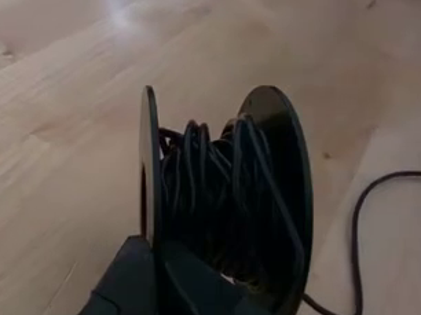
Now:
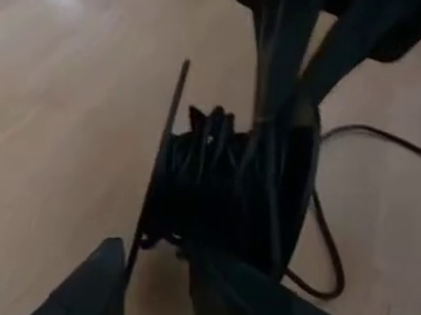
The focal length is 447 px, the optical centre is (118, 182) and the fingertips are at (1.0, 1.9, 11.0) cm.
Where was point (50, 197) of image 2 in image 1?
[108, 211]
